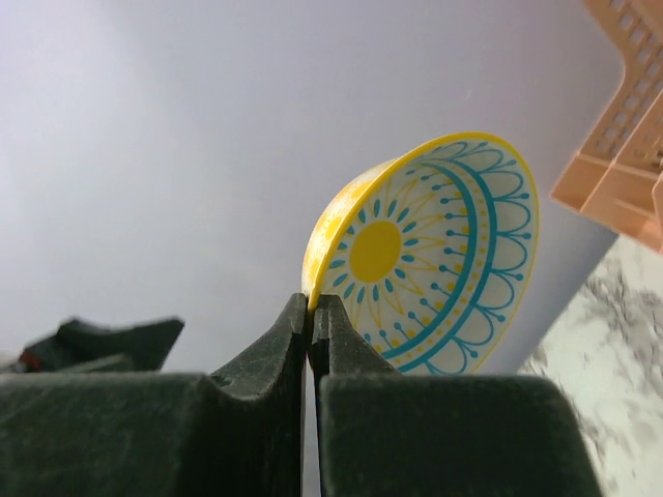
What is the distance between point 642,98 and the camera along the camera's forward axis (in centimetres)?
49.9

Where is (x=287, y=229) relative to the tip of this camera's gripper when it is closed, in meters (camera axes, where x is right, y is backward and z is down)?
(-0.060, -0.442, -0.049)

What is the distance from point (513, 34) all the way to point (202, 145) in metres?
0.422

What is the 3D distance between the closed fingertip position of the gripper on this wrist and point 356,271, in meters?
0.051

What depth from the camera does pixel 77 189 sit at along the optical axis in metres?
0.603

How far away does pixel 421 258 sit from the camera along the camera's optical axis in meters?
0.207

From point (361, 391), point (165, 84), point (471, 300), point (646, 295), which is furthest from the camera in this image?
point (165, 84)

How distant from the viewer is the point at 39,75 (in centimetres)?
55.6

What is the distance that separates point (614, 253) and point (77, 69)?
0.753m

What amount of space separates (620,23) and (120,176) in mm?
676

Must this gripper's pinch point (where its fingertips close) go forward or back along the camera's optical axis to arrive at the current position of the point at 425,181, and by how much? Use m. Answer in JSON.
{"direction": "forward", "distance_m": 0.038}

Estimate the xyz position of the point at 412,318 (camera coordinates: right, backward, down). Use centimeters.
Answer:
(4.0, -20.7, 3.4)

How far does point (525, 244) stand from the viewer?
0.656 feet

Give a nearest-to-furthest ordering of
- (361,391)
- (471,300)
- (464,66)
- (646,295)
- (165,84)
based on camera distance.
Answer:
1. (361,391)
2. (471,300)
3. (646,295)
4. (464,66)
5. (165,84)

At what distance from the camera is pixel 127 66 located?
0.541m

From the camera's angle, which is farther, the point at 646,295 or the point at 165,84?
the point at 165,84

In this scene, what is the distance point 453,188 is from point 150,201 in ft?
1.710

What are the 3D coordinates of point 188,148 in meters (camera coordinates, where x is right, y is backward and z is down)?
(-0.203, -0.567, -0.142)

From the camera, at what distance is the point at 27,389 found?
0.111ft

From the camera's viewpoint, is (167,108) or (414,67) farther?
(167,108)

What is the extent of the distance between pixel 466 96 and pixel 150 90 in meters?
0.419

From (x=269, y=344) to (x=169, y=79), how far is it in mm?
550

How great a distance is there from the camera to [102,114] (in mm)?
565

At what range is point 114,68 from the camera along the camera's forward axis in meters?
0.544

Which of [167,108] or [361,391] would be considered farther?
[167,108]

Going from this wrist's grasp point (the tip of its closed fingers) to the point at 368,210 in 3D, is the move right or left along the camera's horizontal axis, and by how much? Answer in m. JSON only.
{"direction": "right", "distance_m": 0.023}

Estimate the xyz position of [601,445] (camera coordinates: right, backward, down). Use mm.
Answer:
(282, -425, 206)
